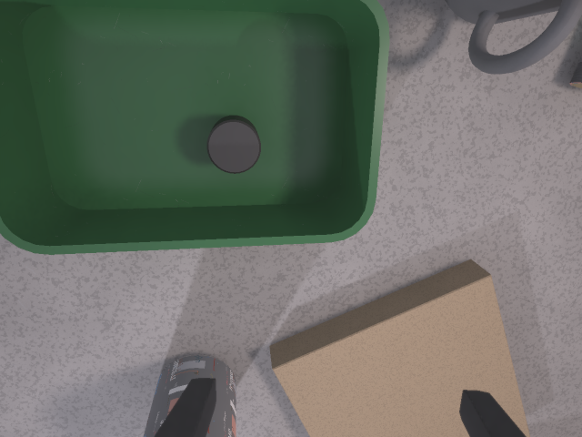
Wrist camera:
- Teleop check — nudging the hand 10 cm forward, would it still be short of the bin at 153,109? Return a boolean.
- True
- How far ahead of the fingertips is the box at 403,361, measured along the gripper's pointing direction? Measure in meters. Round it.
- Around 0.19 m.
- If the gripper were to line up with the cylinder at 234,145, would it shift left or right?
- Left.
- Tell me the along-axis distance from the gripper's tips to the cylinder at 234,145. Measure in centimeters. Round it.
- Around 15 cm.
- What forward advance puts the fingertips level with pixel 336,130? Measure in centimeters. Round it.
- Around 19 cm.
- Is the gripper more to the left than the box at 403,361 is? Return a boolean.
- True
